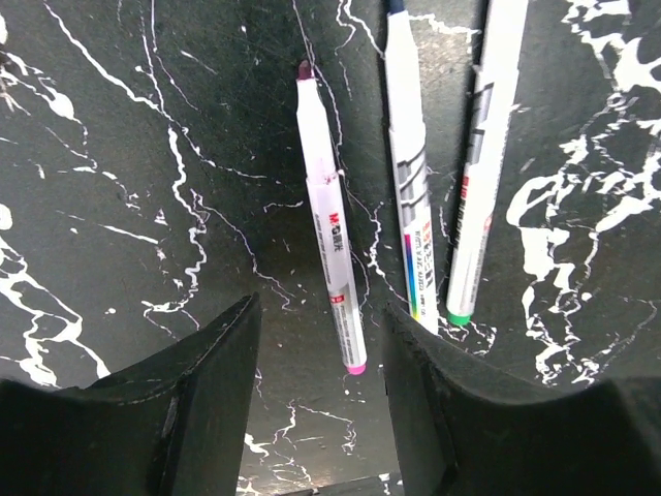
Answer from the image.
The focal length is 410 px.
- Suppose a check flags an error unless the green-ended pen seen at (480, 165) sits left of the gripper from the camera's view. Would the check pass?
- no
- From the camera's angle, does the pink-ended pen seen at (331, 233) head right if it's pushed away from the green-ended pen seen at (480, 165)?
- no
